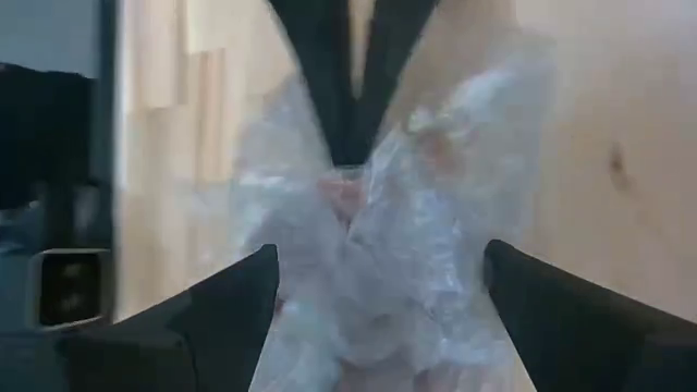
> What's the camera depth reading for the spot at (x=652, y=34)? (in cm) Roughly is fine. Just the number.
20
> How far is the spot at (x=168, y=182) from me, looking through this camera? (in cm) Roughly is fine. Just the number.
24
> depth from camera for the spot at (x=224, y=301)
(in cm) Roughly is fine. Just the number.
7
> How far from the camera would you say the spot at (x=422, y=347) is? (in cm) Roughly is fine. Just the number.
20
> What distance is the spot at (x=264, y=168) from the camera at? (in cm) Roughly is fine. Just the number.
22
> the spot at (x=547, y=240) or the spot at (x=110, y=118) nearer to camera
spot at (x=547, y=240)
